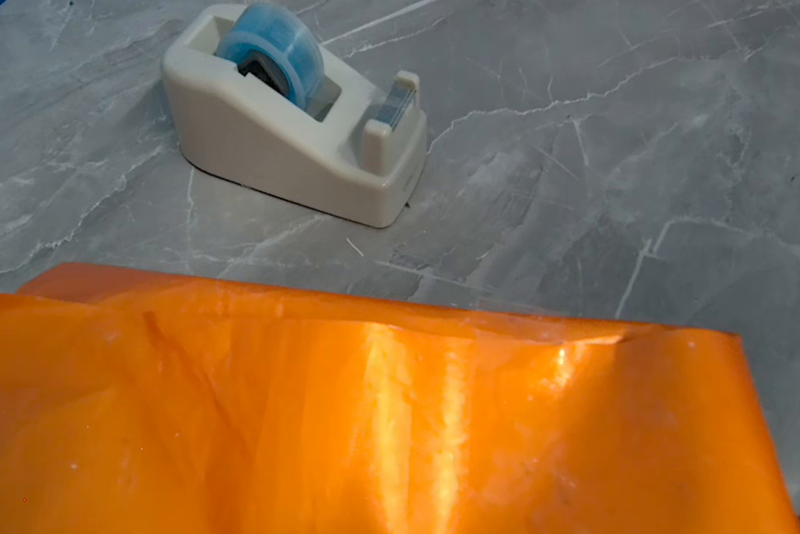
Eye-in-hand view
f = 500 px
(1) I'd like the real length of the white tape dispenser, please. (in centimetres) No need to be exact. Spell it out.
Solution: Twelve centimetres.
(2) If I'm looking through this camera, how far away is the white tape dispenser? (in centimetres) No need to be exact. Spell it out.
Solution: Twenty-one centimetres.
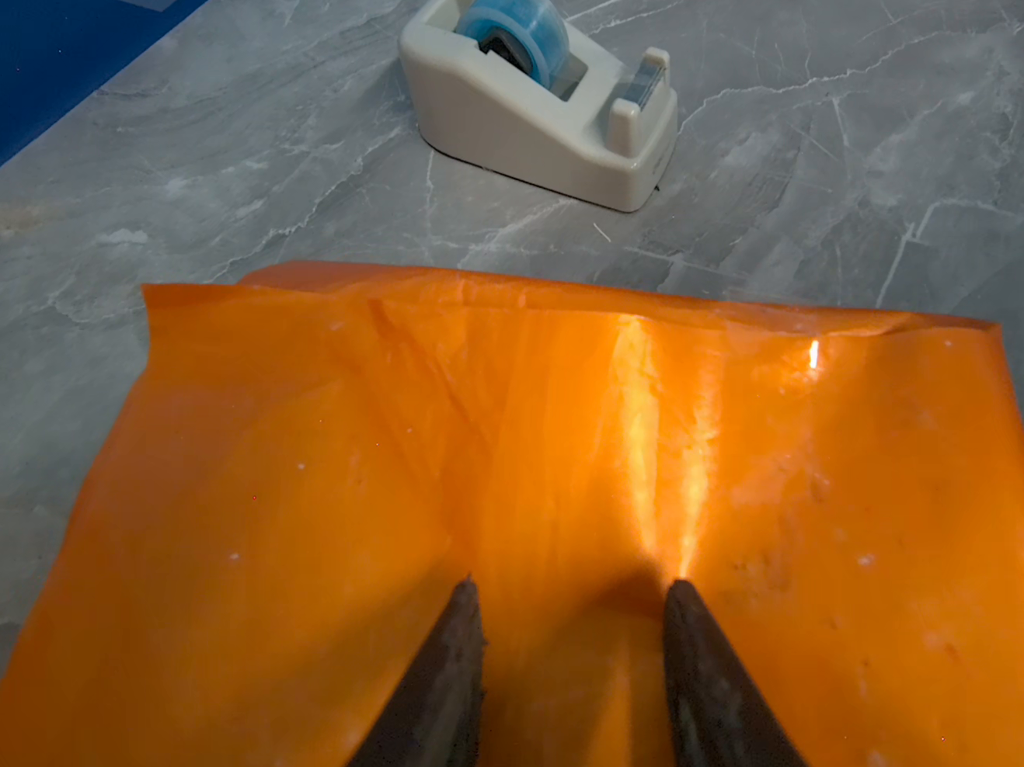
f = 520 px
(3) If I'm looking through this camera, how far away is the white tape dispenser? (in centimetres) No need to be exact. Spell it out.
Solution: Twenty-one centimetres.
